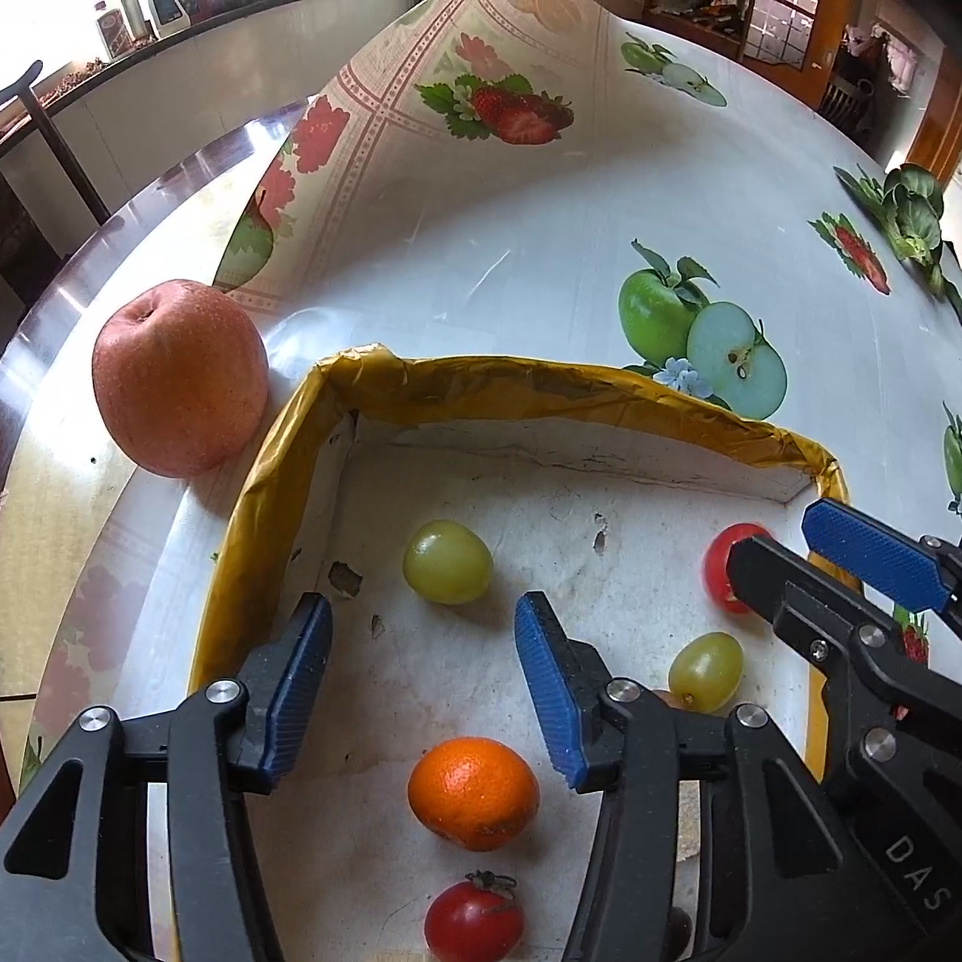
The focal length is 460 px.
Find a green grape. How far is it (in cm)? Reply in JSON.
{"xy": [447, 561], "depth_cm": 12.6}
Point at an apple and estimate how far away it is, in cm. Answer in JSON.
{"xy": [179, 378], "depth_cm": 12.9}
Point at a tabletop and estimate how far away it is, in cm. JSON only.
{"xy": [519, 245], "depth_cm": 18.7}
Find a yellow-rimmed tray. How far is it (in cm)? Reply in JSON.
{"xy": [519, 378], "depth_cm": 12.6}
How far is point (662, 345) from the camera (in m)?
0.171
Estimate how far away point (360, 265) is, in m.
0.192
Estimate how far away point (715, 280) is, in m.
0.172
